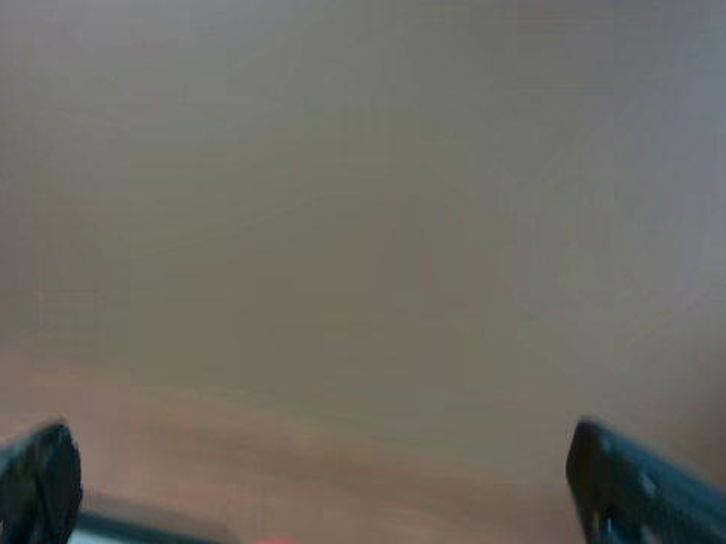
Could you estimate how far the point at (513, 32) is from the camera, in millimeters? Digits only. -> 607
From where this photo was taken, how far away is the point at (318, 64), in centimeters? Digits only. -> 58.2
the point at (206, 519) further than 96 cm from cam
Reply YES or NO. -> NO
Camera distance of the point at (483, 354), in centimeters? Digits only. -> 71.8
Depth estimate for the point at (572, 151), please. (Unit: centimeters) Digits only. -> 65.8
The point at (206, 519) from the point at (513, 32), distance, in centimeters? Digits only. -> 65.0
